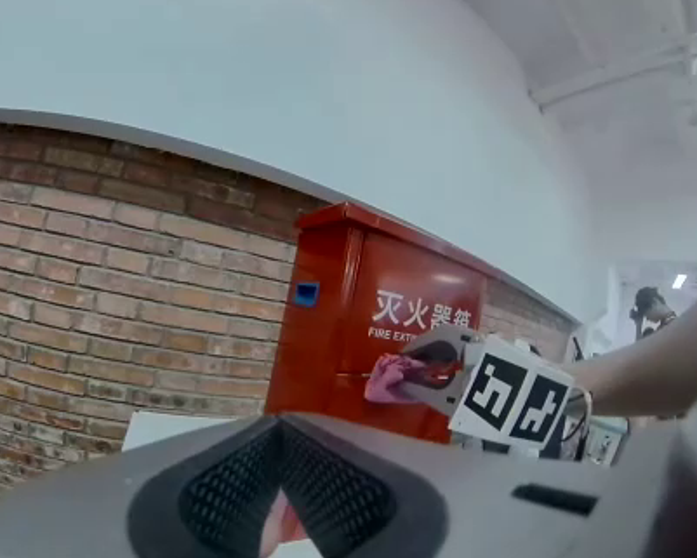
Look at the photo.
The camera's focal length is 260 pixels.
far object the surface at (89,346) vs the cloth at (391,379): The surface at (89,346)
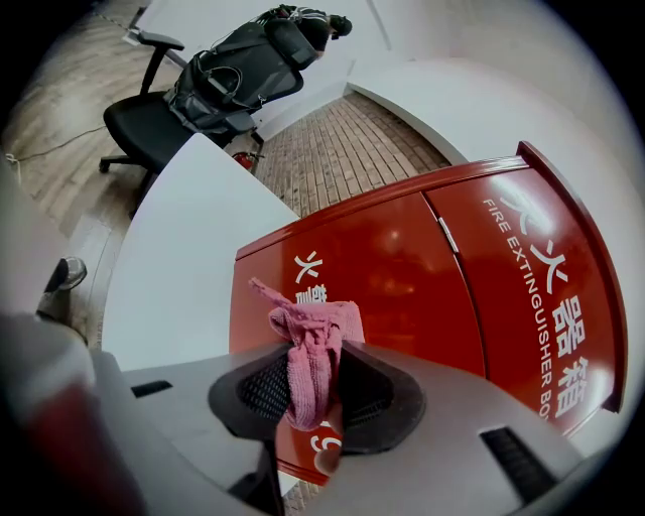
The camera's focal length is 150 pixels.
far object the surface at (334,344) vs the surface at (186,242): The surface at (186,242)
